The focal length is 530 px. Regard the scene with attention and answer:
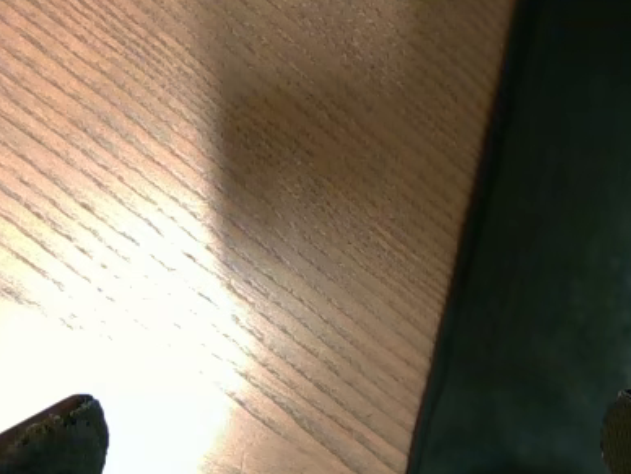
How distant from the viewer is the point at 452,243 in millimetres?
182

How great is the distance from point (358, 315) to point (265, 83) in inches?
3.28

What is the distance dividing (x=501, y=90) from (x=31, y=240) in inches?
6.31

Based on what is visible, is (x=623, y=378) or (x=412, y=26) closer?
(x=412, y=26)

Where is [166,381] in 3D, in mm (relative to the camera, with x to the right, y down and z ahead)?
(-51, 50, 185)

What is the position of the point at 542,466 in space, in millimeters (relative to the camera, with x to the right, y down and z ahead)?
(89, 90, 200)

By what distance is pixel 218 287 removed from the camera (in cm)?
18.0

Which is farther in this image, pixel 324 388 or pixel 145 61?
pixel 324 388

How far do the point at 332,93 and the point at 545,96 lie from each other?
0.073 metres

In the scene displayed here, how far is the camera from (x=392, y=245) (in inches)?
7.13

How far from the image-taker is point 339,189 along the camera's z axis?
176 millimetres

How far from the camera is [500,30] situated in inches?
6.69

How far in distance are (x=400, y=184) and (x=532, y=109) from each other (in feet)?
0.172

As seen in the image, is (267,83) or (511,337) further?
(511,337)

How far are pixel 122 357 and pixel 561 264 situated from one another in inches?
6.19

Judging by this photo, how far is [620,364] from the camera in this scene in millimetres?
195

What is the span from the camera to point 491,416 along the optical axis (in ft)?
0.641

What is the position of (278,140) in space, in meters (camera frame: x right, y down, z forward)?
(-0.011, -0.031, 0.172)

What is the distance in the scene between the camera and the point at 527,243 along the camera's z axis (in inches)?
7.24

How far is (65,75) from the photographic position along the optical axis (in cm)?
16.5

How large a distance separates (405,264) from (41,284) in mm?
120
